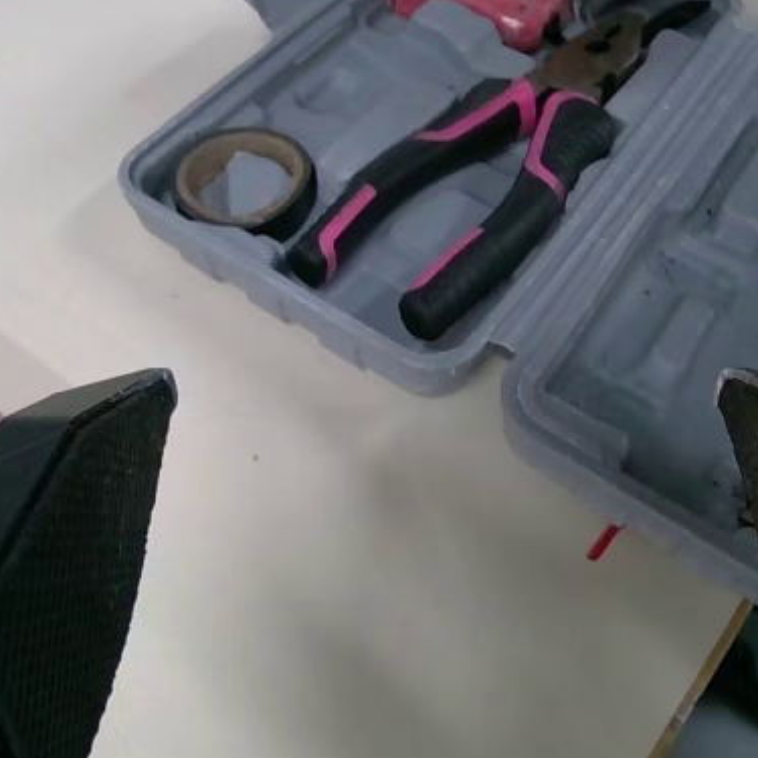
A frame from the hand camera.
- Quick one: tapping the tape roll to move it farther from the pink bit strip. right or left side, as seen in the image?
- Right
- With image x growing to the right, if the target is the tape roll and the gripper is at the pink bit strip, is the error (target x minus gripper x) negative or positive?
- Negative
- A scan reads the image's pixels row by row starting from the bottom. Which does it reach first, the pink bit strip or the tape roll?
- The tape roll
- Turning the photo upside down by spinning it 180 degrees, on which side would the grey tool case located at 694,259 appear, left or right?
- Left
